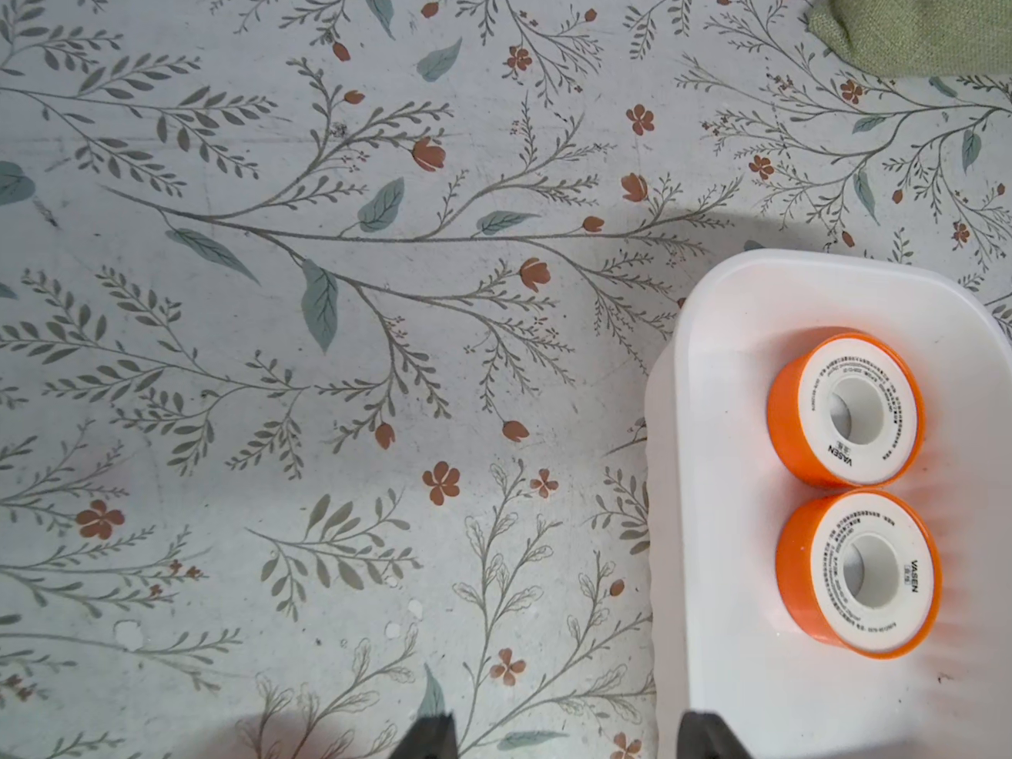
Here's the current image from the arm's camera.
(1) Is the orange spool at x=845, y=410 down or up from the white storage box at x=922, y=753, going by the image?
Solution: Up.
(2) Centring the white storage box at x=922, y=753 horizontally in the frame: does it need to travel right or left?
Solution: Left.
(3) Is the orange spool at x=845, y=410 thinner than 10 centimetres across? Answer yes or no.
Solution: Yes.
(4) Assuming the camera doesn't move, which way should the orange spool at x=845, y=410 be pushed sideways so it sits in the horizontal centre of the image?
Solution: Left.
